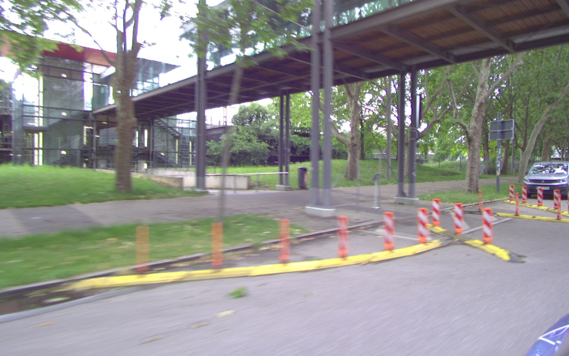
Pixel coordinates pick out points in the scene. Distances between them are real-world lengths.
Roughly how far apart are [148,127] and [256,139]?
11.2 meters

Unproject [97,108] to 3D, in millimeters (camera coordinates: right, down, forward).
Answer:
(-14285, -5110, 26297)

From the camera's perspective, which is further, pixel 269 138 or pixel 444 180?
pixel 269 138

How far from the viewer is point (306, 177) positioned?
2357 centimetres

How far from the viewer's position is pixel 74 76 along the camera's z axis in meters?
28.0

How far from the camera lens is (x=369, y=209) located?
471 inches

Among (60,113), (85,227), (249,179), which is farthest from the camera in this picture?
(60,113)

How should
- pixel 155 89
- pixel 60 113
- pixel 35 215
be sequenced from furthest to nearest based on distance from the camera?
pixel 60 113
pixel 155 89
pixel 35 215

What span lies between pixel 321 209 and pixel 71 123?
26286 millimetres

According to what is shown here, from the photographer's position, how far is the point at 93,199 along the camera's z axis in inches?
446

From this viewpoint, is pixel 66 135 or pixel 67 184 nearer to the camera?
pixel 67 184

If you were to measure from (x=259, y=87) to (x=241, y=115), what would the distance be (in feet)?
72.9

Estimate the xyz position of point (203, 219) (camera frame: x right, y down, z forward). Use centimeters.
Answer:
(-203, 101, 889)

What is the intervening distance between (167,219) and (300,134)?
1717 inches

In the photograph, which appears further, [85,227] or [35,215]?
[35,215]

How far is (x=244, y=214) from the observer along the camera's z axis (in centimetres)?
973

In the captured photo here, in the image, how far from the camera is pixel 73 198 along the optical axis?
11.1 metres

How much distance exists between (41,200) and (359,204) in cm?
1052

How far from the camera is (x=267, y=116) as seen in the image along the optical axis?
131 feet

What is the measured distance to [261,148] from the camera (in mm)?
37476

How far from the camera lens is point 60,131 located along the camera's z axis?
27549 mm

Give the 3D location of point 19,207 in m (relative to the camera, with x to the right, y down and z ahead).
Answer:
(-7.55, 0.82, 9.78)

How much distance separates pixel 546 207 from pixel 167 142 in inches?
1102
